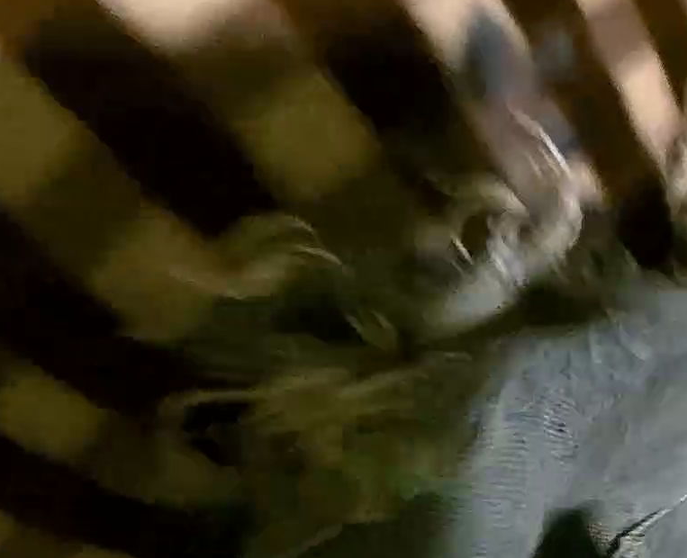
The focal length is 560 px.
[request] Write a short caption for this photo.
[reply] A blurred close view of dark and tan bands beside a pale grey, cloth-like surface.
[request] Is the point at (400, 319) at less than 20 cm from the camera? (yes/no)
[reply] Yes.
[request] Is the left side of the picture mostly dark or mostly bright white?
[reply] Mostly dark
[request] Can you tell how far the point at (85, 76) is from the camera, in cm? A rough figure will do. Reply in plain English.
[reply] Relative to the camera, the point at (85, 76) sits at a depth of 6 cm.
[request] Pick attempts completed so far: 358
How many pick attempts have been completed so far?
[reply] 358 pick attempts
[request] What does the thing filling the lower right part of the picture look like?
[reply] Pale grey, cloth-like material
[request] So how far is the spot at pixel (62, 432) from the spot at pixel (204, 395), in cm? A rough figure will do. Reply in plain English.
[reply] Taking depth into account, the spot at pixel (62, 432) and the spot at pixel (204, 395) are 2 cm apart.
